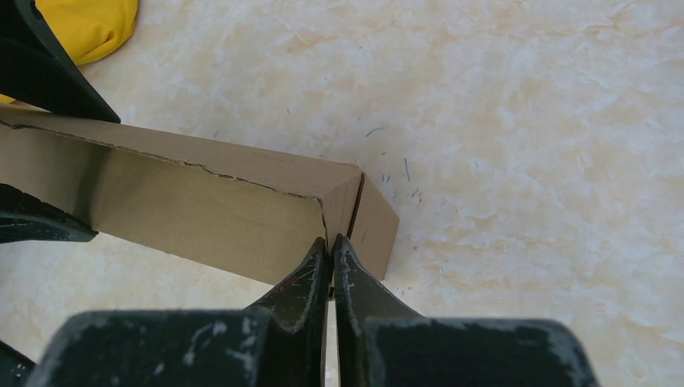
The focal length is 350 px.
- pixel <471, 218> vs pixel <39, 318> closest: Pixel <471, 218>.
- camera depth of pixel <382, 291>: 0.09 m.
- depth diff pixel <300, 116> - pixel <219, 241>: 0.21 m.
- Euclidean pixel <382, 291>–pixel <300, 116>: 0.33 m.
